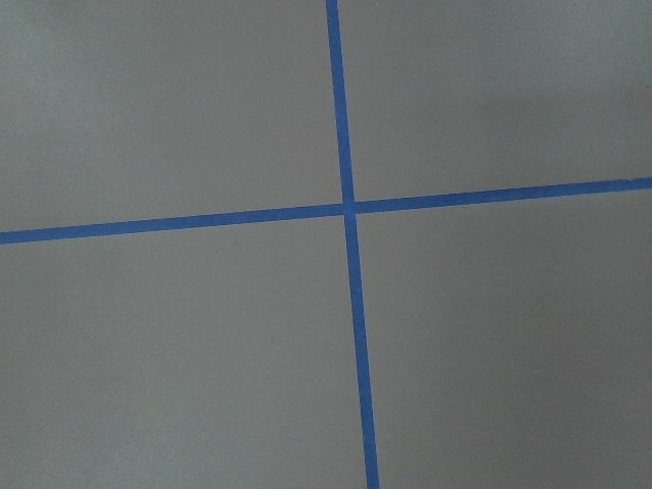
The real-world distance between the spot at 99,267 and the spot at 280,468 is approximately 22.3 centimetres.
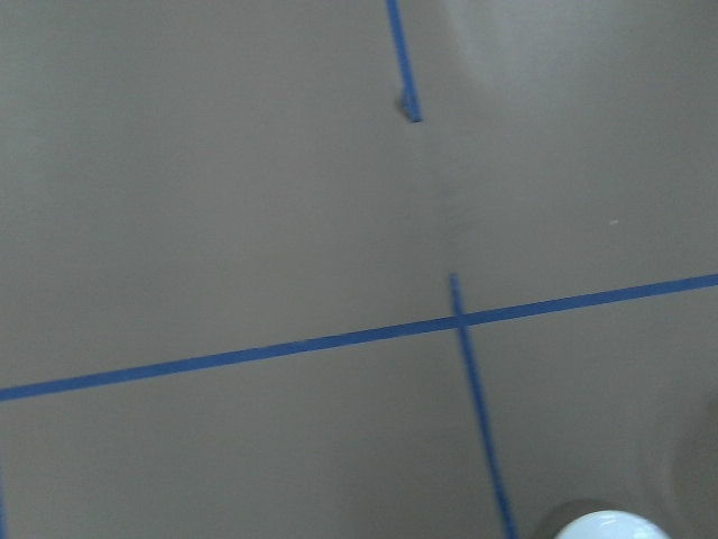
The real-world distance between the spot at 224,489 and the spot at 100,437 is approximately 11.0 centimetres.
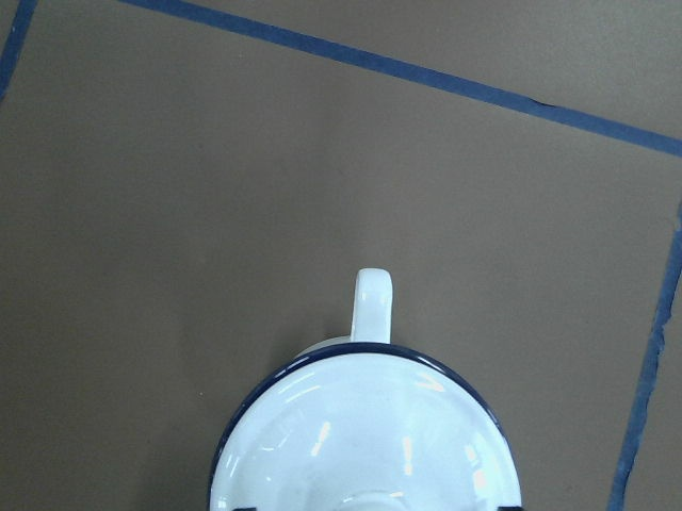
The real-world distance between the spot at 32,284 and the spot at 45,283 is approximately 0.7 centimetres.
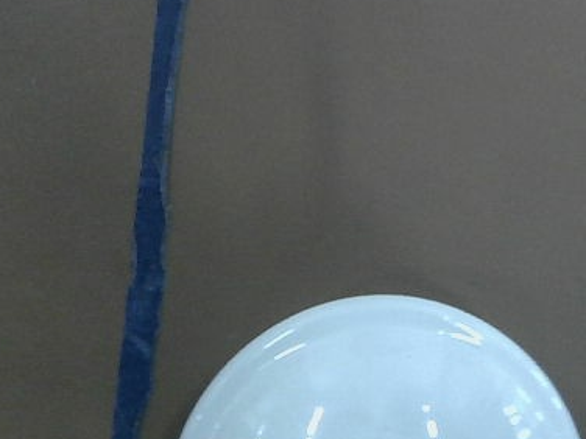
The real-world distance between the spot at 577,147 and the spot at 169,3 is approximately 12.0 centimetres.
